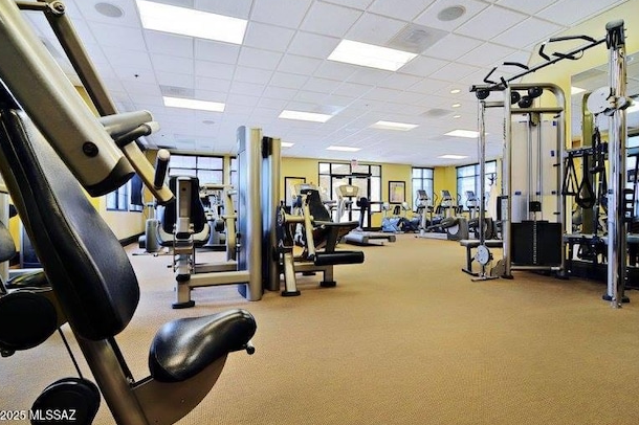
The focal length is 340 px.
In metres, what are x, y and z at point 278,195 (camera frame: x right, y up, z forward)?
(-0.42, 0.18, 3.44)

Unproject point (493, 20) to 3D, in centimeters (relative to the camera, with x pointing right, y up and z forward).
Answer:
(205, 226, 394)

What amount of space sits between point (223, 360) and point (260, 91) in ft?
19.8

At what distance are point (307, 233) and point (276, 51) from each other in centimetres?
276

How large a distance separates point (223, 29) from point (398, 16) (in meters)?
2.11

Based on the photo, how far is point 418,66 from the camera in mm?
5209

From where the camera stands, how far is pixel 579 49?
3.36 metres

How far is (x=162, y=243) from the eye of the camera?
13.6 feet

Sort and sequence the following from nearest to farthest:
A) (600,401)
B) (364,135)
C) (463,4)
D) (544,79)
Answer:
(600,401) → (463,4) → (544,79) → (364,135)

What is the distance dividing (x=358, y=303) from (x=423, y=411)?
163cm

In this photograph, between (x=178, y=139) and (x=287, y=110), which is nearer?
(x=287, y=110)

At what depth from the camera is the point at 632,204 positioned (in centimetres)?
355

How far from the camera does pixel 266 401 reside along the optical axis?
143 cm

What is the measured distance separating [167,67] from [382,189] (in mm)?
11505

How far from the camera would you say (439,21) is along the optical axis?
13.0 feet

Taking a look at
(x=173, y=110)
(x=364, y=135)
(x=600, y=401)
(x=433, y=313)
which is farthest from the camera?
(x=364, y=135)

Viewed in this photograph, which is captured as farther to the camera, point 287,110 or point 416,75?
point 287,110

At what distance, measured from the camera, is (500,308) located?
2796 millimetres

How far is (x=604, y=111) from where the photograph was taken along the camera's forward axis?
10.4 ft

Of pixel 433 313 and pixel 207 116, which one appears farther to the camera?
pixel 207 116

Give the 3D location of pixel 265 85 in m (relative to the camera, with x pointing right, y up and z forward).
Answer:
(-0.95, 2.25, 5.96)

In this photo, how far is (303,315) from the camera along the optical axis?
2.62 m

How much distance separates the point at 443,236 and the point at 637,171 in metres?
5.78
